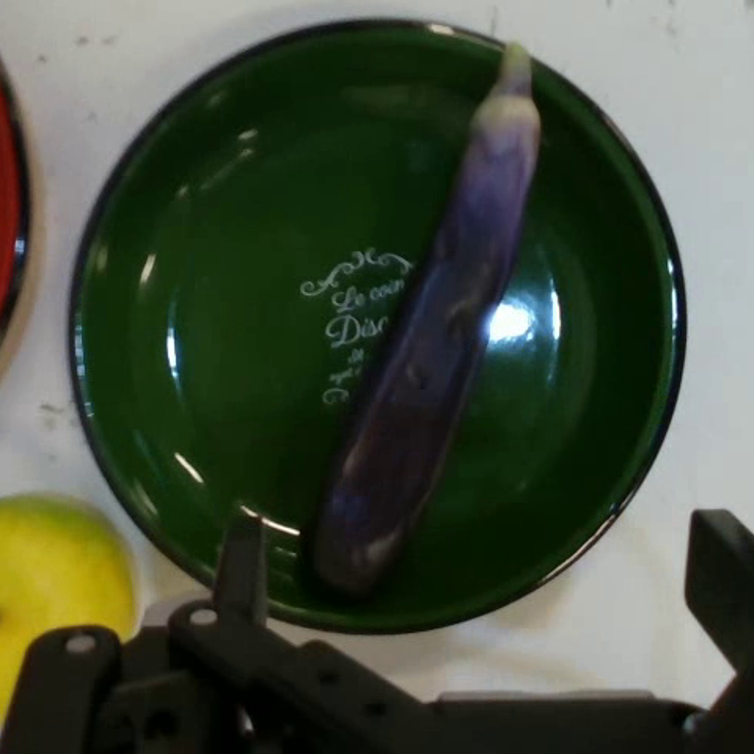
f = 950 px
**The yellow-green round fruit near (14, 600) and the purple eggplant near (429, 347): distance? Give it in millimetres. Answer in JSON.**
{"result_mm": 168}

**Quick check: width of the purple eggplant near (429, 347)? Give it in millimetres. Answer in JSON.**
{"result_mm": 33}

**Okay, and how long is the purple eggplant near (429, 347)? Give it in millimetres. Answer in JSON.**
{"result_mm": 197}

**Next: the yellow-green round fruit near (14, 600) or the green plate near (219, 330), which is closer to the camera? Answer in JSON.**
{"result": "yellow-green round fruit"}

